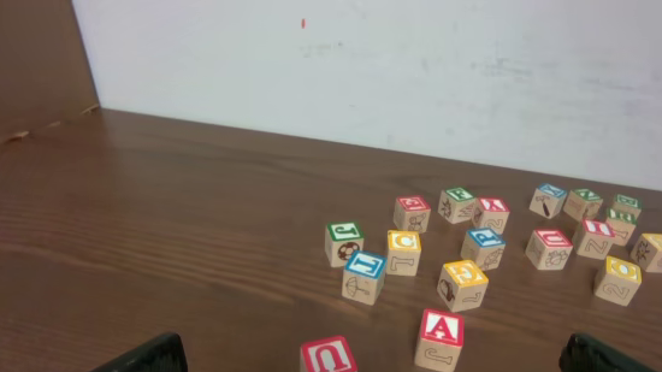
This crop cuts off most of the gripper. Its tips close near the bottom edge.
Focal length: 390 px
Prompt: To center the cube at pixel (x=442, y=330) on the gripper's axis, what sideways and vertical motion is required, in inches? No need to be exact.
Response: 2 inches to the right, 5 inches down

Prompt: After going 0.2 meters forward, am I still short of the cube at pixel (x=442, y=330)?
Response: no

